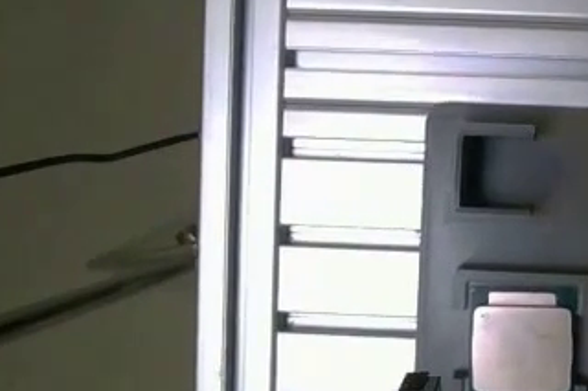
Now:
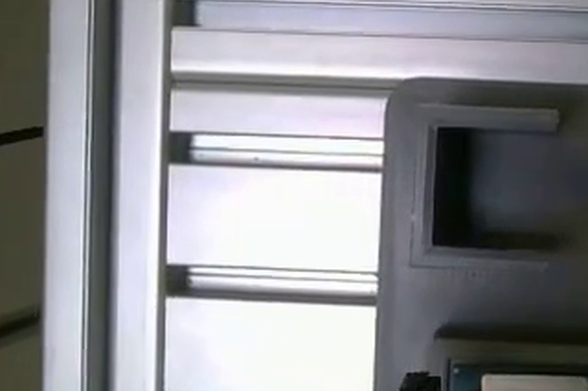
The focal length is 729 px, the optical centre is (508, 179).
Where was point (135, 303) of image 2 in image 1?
[257, 253]
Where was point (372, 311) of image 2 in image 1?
[417, 255]
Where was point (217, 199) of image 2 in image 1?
[313, 180]
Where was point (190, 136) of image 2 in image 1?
[295, 140]
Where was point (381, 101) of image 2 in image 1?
[422, 117]
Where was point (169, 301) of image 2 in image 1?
[282, 249]
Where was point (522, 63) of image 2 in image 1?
[514, 92]
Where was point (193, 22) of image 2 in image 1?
[297, 65]
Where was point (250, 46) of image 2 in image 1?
[335, 81]
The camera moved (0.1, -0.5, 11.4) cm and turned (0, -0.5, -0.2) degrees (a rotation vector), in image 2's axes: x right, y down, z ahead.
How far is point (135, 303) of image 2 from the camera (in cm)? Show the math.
Same point in image 1: (257, 253)
Lens distortion: small
Without the rotation = (257, 253) rotated by (0, 0.5, 0.2) degrees = (264, 252)
Parallax in x = 264 - 135 = 129 px
Pixels from centre = 264 - 508 = -244 px
Depth = (focal length * move right - pixels from centre * move ahead) / parallax = (729 * 0.1 - (-244) * 11.4) / 129 = (72.9 - (-2781.6)) / 129 = 2854.5 / 129 = 22.1 cm
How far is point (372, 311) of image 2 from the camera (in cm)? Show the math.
Same point in image 1: (417, 255)
Lens distortion: small
Without the rotation = (417, 255) rotated by (0, 0.5, 0.2) degrees = (423, 255)
Parallax in y = 255 - 311 = -56 px
Pixels from centre = 255 - 179 = 76 px
Depth = (focal length * move down - pixels from centre * move ahead) / parallax = (729 * (-0.5) - 76 * 11.4) / (-56) = (-364.5 - 866.4) / (-56) = -1230.9 / (-56) = 22.0 cm
